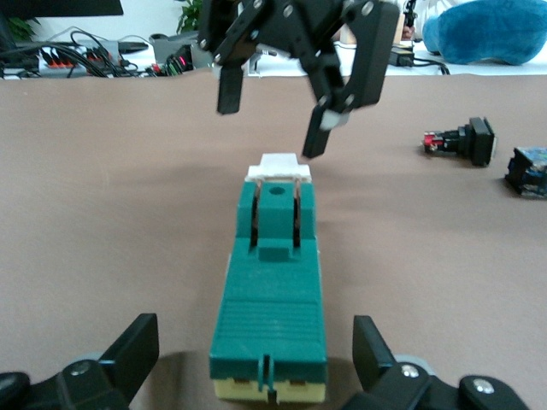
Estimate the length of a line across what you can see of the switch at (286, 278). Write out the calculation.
Physical size ≈ 4.3 cm
Edge pixels: (226, 278), (320, 278)
Size in pixels = 320 − 226 = 94 px
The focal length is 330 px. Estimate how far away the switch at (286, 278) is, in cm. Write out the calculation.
Distance = focal length × physical size ÷ size in pixels = 330 × 4.3 ÷ 94 = 15.1 cm
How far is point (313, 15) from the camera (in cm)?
20.9
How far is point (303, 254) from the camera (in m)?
0.16
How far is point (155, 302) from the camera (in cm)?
17.6
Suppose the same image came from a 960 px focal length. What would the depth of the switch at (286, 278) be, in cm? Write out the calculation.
Distance = focal length × physical size ÷ size in pixels = 960 × 4.3 ÷ 94 = 43.9 cm
